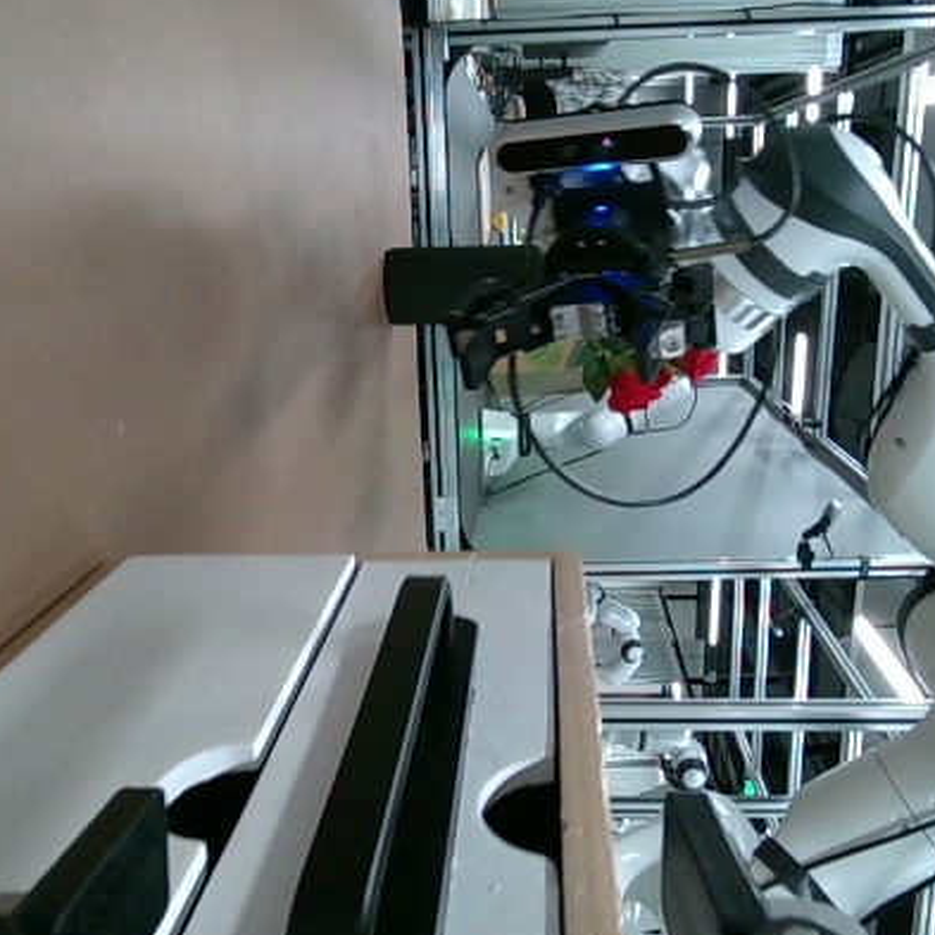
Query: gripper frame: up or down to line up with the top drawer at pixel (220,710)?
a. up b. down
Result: b
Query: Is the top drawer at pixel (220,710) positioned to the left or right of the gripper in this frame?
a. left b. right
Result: a
